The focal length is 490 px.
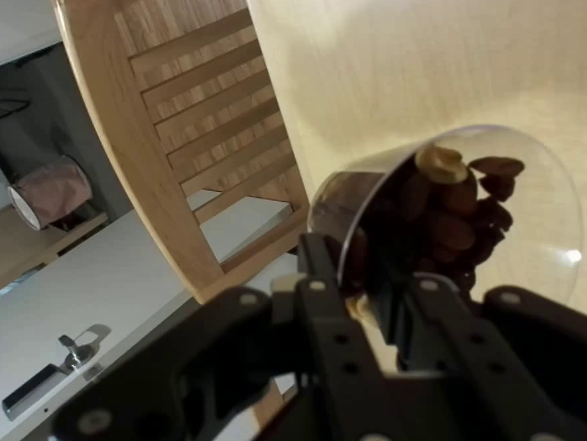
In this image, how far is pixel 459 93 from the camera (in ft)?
1.249

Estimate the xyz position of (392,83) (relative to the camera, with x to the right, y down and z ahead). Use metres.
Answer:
(0.083, -0.115, 0.414)

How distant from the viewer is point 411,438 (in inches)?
3.20

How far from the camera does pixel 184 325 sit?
109mm

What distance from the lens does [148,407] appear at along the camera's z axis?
8.4 cm

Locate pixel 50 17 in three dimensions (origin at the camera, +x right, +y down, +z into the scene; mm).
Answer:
(-1014, -848, 1970)

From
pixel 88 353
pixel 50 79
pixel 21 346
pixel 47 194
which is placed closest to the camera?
pixel 88 353

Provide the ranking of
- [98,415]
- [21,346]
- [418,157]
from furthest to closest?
[21,346], [418,157], [98,415]

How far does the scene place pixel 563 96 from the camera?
0.334 metres

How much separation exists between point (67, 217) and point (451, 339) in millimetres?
3966

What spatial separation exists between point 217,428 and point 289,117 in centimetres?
44.2

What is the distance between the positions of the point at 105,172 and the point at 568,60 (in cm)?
306.7

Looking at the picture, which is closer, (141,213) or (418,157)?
(418,157)

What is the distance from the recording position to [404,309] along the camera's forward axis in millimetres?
127

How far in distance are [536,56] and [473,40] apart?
43 mm

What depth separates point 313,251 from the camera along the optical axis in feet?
0.507

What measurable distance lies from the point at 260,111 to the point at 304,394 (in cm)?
64.1

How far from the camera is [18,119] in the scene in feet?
11.716

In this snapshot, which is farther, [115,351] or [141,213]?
[115,351]

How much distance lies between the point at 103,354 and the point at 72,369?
0.095m

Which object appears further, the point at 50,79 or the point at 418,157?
the point at 50,79

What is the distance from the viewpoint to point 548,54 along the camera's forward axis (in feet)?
1.068

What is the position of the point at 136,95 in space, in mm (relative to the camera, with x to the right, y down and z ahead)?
(-195, -154, 592)
